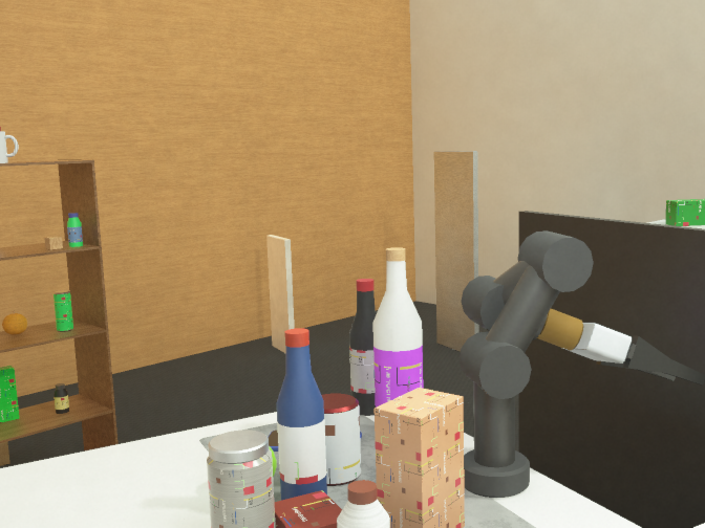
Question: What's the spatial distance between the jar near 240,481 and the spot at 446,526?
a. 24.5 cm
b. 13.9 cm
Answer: a

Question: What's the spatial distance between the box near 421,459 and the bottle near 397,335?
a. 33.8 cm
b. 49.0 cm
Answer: a

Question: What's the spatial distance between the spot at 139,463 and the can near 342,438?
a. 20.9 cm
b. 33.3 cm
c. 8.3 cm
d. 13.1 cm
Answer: b

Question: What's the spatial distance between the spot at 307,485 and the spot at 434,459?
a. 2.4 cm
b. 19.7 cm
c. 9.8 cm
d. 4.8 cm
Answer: b

